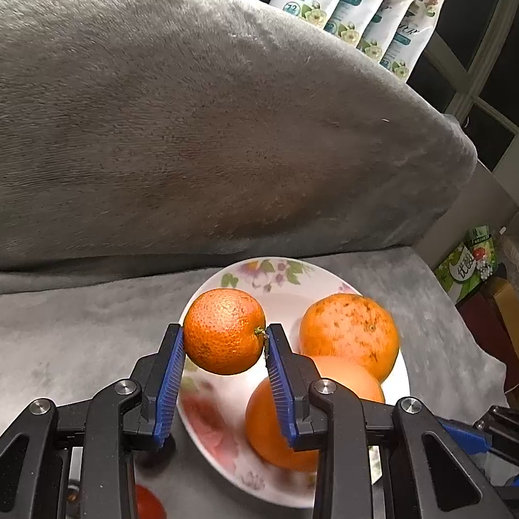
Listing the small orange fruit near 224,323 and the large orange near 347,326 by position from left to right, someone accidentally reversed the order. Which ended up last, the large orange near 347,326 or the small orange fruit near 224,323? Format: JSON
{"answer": "the small orange fruit"}

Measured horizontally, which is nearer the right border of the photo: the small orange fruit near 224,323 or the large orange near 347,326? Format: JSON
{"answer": "the large orange"}

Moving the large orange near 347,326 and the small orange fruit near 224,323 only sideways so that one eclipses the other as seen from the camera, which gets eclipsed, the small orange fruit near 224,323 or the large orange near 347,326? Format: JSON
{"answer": "the large orange"}

